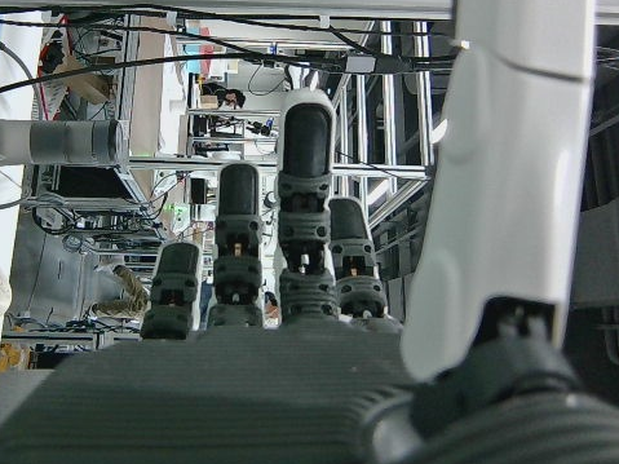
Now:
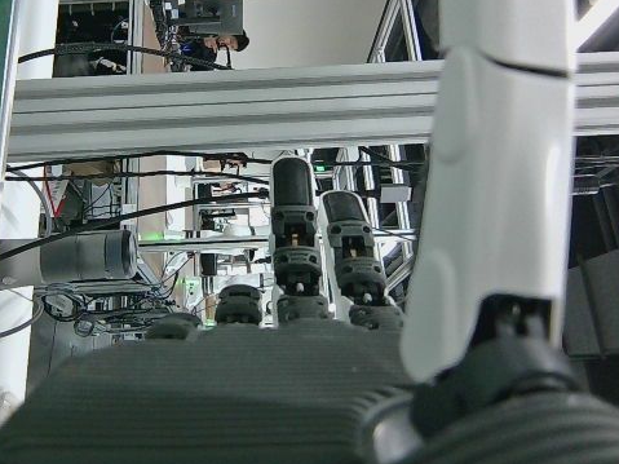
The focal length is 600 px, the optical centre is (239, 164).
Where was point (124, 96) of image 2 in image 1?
out of view
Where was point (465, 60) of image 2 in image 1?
on the gripper
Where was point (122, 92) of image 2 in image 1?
out of view
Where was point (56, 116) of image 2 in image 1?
out of view
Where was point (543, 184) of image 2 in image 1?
on the gripper
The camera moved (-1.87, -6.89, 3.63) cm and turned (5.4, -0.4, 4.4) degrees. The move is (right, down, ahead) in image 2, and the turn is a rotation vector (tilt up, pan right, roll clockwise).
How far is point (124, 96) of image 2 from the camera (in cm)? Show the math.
In image 1: out of view, so can't triangulate
Estimated depth ≈ 47.5 cm
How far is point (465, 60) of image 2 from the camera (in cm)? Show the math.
In image 1: it moves with the camera, so can't triangulate
Estimated depth ≈ 8.0 cm
